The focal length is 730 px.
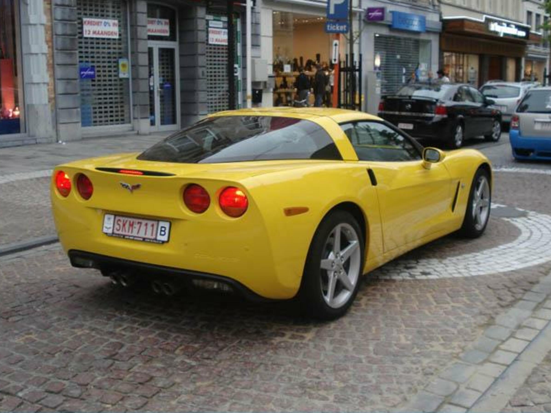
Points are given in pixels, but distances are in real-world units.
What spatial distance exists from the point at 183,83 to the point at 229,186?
17611 millimetres

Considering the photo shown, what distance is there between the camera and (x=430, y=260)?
669cm

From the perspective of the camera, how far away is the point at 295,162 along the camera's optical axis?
491 cm

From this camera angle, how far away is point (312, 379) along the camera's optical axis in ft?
13.1

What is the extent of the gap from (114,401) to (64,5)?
594 inches

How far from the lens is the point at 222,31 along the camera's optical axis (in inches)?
875

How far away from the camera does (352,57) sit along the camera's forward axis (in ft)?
72.7

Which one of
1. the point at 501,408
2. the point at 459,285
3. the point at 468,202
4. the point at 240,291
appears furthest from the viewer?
the point at 468,202

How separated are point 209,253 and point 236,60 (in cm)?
1883

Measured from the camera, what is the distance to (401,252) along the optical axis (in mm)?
5896

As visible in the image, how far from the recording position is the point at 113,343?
4.53 meters

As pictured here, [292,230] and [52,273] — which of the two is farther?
[52,273]

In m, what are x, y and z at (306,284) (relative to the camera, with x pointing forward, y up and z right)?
(4.66, -0.49, 0.19)

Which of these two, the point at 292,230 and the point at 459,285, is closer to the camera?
the point at 292,230

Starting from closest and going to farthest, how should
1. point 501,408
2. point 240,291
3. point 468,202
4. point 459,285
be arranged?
point 501,408 → point 240,291 → point 459,285 → point 468,202

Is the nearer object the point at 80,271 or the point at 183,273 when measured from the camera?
the point at 183,273

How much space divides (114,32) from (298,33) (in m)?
10.7

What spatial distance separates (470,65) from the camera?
41.2 metres

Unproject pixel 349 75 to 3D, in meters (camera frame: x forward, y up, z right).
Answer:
(23.21, 4.13, 2.33)

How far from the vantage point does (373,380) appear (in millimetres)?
3981

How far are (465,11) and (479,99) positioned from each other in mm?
21999

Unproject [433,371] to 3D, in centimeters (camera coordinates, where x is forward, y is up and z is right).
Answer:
(411, -93, 89)

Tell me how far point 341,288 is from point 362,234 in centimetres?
44
